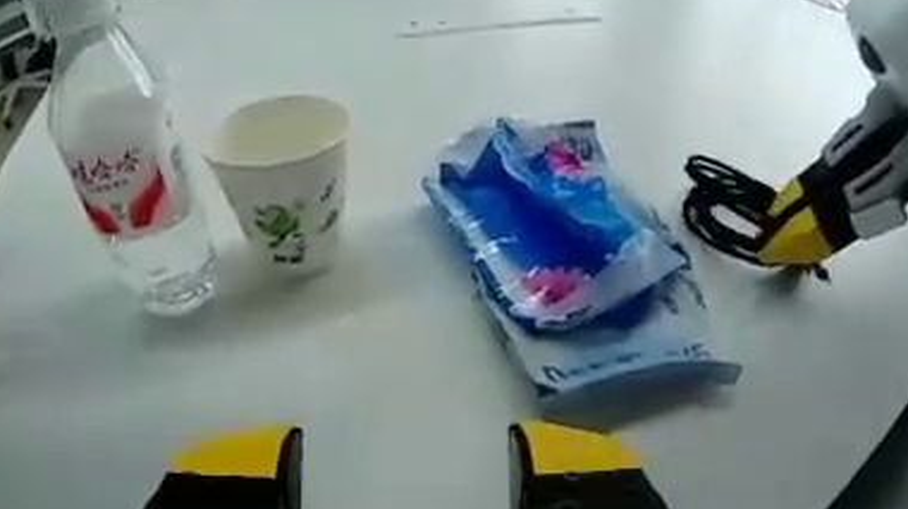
(1) Guess how far the round white tabletop at pixel (632, 70) is from the lens.
Solution: 49.3 centimeters
(2) width of the paper cup at pixel (283, 180)?
Solution: 6.3 centimeters
